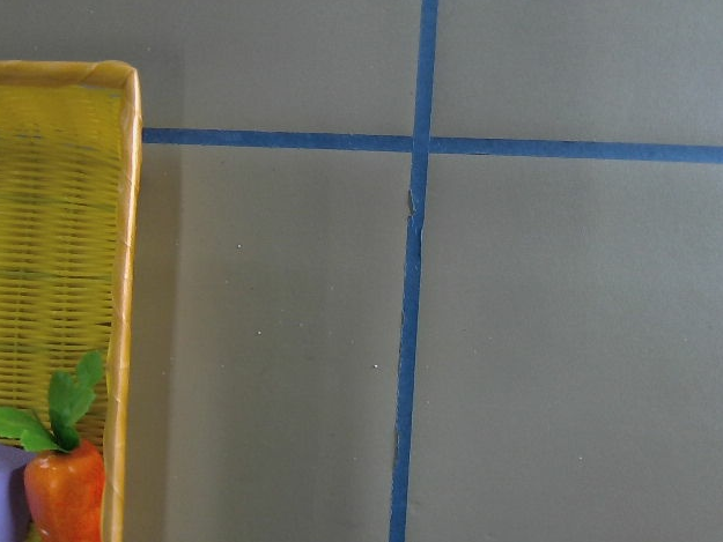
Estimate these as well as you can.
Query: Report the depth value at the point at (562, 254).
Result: ~32.5 centimeters.
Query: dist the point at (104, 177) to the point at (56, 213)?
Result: ~4.0 centimeters.
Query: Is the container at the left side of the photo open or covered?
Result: The container is open, with its interior visible from above.
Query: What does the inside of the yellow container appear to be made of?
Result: Woven wicker or a similar material
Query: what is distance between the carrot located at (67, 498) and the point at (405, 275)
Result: ~23.8 centimeters.
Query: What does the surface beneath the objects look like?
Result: It is a plain grey surface marked with crossing strips of blue tape.
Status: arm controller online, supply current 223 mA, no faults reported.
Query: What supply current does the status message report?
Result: 223 mA
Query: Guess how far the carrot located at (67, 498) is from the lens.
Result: ~31.1 centimeters.
